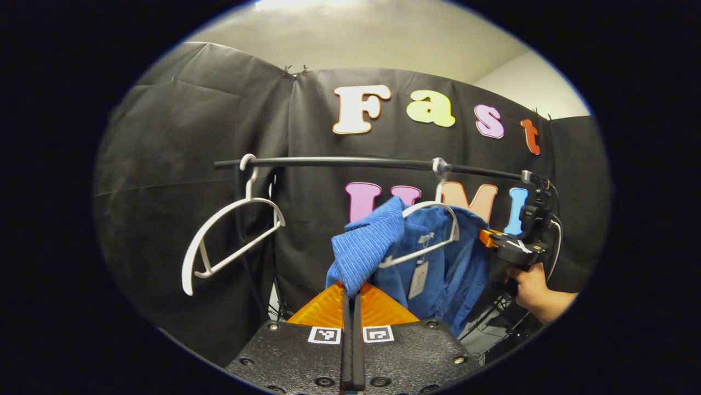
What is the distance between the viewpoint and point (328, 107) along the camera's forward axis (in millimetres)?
762

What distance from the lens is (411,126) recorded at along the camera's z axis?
68.9 cm

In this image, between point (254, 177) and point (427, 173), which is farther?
point (427, 173)

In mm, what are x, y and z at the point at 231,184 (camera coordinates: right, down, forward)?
(-419, -64, 514)

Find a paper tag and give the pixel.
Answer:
(418,278)

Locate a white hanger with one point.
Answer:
[432,230]

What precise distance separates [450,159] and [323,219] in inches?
24.84

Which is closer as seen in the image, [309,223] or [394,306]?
[394,306]

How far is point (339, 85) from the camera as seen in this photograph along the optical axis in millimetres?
756

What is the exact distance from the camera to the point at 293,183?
751mm

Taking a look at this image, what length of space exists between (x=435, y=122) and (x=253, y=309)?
1297 millimetres

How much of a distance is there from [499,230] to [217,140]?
1268 millimetres

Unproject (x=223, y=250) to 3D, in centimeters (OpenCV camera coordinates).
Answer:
(-43.3, 19.2, 46.0)

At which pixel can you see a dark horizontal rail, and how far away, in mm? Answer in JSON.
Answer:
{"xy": [351, 162], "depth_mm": 279}

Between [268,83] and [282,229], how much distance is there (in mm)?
863

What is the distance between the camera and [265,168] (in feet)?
2.19

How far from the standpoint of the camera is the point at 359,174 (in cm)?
71.8

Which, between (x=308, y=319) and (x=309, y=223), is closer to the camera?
(x=308, y=319)

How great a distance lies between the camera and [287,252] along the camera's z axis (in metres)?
0.76

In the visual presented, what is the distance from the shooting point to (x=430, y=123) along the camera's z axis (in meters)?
0.67
